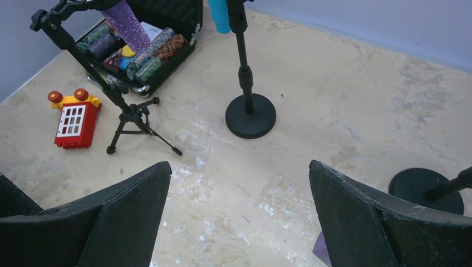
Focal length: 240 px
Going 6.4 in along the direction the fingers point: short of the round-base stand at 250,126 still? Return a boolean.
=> True
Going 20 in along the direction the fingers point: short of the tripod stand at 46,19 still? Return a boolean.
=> False
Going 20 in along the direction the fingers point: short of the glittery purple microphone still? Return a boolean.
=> False
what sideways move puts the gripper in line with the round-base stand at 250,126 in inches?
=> right: 0.9
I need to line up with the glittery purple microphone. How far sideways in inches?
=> left: 6.6
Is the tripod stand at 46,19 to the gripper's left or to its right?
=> left
